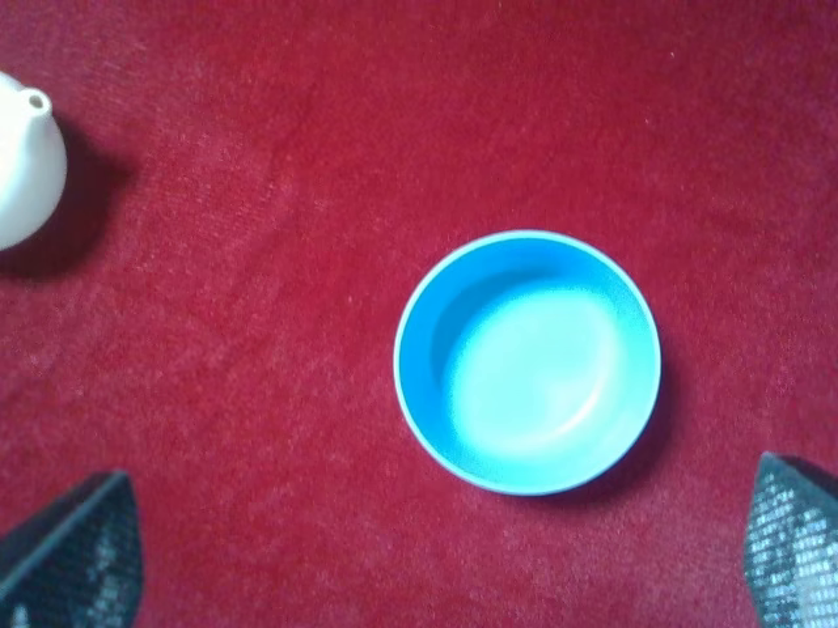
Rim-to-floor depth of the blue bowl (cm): 5.3
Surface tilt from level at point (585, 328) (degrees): 7
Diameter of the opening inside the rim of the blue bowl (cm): 10.9
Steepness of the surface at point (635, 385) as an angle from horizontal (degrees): 84
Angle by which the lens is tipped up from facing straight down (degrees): 1
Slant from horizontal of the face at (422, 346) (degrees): 70
